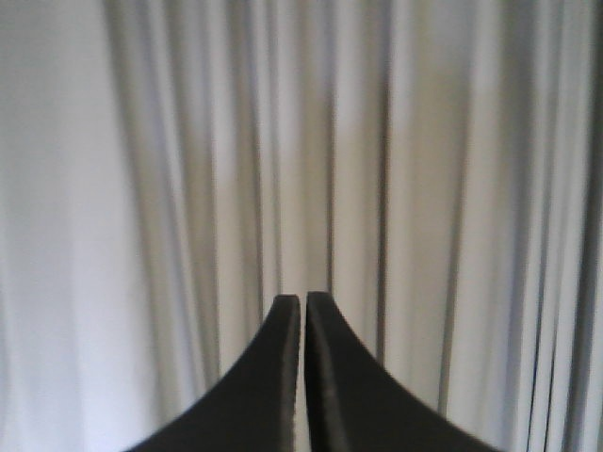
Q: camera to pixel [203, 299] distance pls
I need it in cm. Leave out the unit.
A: 98.7
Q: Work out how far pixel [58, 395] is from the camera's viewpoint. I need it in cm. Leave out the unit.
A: 90.4
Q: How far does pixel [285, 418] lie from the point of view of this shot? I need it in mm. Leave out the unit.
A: 66
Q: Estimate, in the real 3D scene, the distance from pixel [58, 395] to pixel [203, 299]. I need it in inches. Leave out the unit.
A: 12.6
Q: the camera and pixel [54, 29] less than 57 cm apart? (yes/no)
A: no
